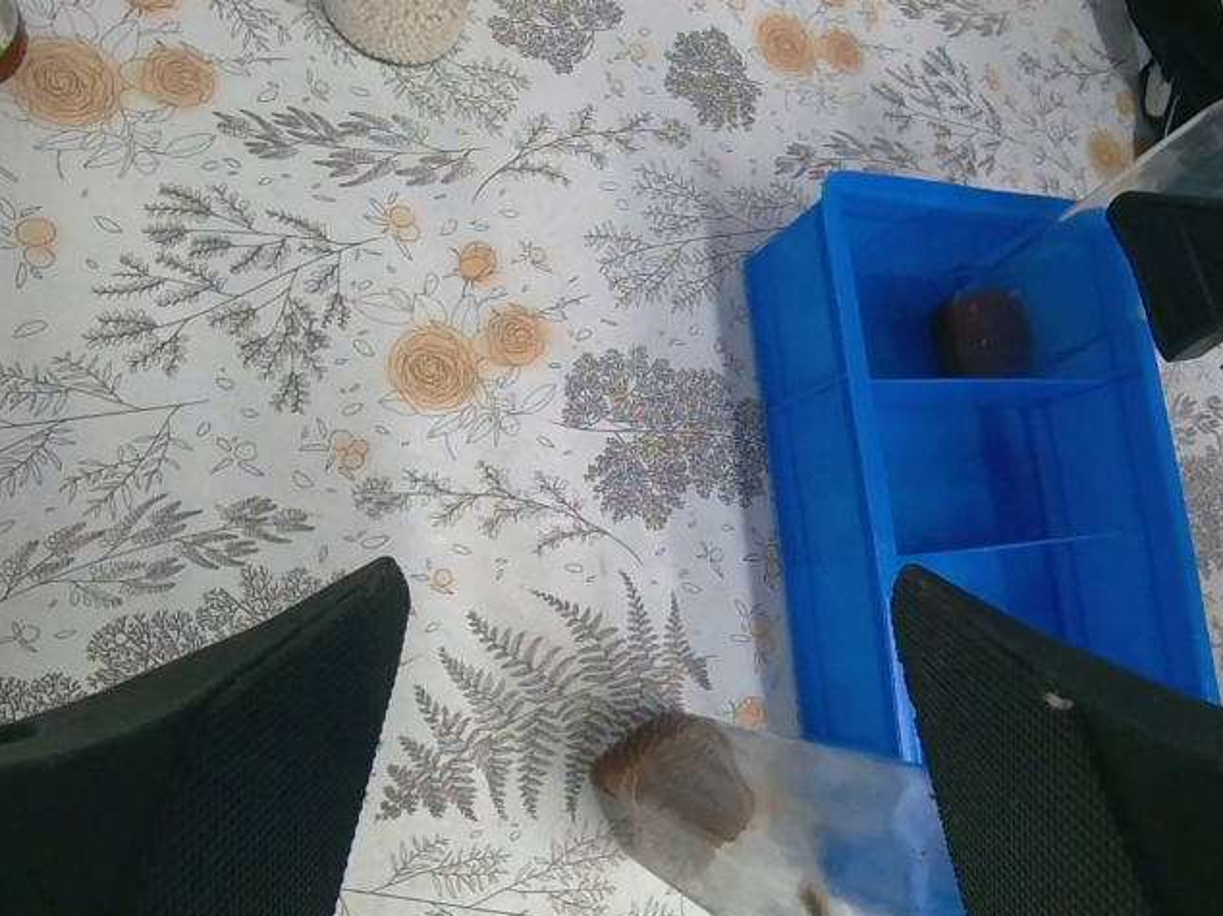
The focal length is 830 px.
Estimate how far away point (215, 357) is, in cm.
33.5
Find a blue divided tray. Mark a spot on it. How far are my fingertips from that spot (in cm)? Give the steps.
Where the fingertips would meet: at (652, 576), depth ≈ 14.9 cm
Blue divided tray: at (998, 481), depth ≈ 48.2 cm
Forward = object depth - fingertip depth = 48.2 - 14.9 = 33.3 cm
Right of the fingertips ≈ 19.7 cm
Down from the fingertips ≈ -1.3 cm
Distance = sqrt(forward^2 + right^2 + down^2) = sqrt(33.3^2 + 19.7^2 + (-1.3)^2) = 38.7 cm
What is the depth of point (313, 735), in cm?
10.8
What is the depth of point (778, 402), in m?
0.413
